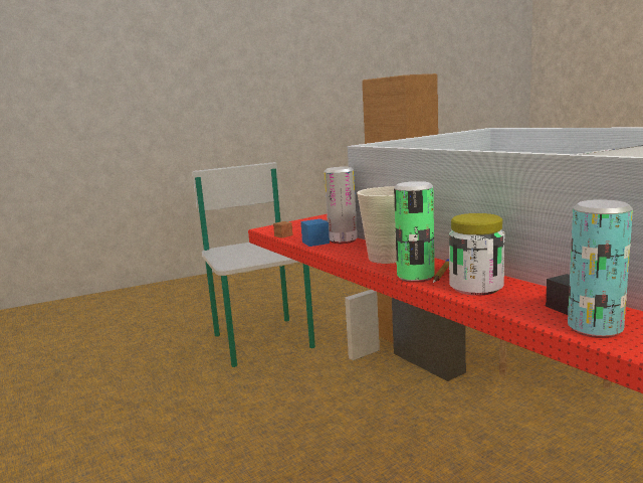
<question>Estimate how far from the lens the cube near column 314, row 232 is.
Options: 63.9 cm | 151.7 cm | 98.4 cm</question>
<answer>98.4 cm</answer>
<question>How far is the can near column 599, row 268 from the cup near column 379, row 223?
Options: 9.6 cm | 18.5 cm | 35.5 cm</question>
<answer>35.5 cm</answer>
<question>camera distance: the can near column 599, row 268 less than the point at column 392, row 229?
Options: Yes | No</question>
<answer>Yes</answer>
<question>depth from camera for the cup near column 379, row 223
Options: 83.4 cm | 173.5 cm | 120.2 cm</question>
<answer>83.4 cm</answer>
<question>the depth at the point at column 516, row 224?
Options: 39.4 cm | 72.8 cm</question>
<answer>72.8 cm</answer>
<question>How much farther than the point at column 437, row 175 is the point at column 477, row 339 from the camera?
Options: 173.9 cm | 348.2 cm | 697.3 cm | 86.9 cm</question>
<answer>173.9 cm</answer>
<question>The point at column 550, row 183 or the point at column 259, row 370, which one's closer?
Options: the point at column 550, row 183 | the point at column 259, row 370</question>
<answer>the point at column 550, row 183</answer>
